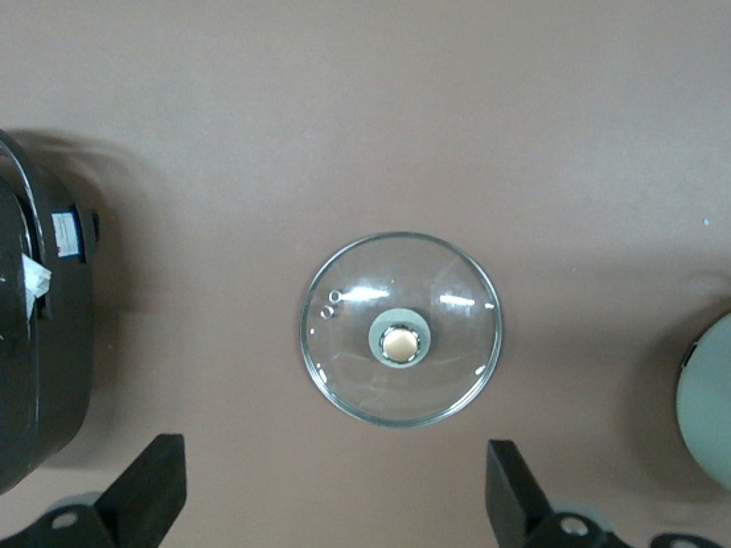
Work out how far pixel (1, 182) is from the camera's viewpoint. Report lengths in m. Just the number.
0.472
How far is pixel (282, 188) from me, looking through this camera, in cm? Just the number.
59.7
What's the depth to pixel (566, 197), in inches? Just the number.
23.2
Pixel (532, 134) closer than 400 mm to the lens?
no
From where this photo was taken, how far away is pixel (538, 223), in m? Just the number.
0.594
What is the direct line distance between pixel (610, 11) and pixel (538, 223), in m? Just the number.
0.245
